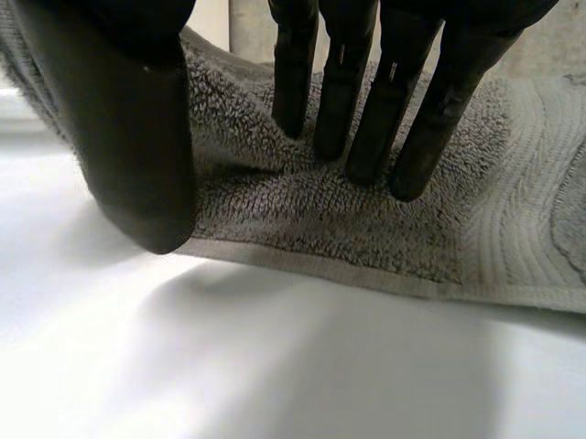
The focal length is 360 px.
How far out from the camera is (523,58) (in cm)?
54.1

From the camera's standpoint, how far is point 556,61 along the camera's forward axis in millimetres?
520

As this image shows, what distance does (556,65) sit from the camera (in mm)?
522
